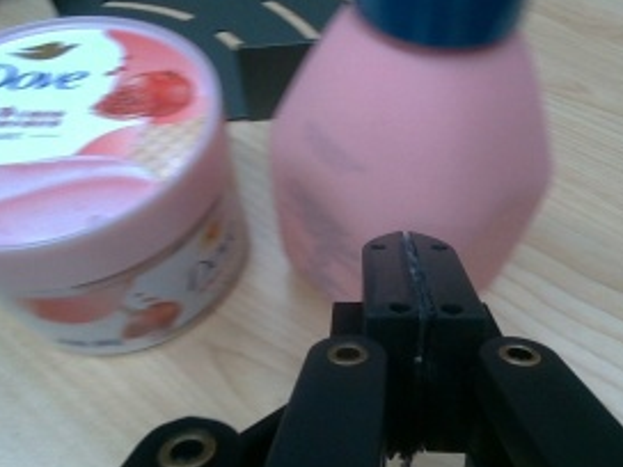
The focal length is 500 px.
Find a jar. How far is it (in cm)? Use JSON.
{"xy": [58, 175], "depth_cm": 12.9}
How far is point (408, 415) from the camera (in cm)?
8.3
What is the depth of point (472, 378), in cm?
8.0
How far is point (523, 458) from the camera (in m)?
0.059
